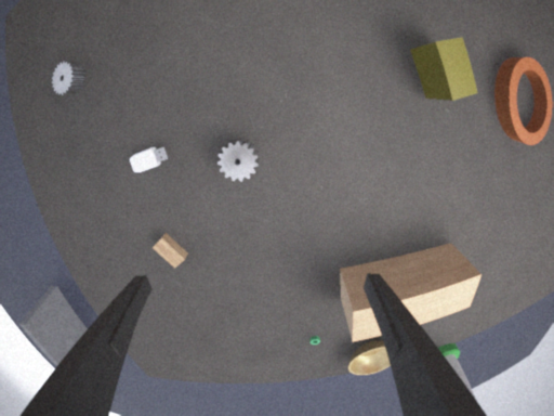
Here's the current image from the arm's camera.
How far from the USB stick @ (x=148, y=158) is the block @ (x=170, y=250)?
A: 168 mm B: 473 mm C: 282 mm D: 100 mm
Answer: D: 100 mm
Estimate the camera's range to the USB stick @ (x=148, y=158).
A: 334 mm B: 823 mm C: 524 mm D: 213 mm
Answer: D: 213 mm
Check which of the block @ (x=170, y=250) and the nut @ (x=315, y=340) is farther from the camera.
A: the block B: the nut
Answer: B: the nut
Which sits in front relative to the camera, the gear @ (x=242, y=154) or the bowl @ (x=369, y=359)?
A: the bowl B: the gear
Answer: B: the gear
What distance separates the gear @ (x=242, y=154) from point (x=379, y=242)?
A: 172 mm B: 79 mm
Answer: A: 172 mm
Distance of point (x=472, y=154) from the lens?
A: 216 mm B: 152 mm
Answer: A: 216 mm
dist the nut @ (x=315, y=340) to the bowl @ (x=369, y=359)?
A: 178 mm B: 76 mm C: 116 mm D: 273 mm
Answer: C: 116 mm
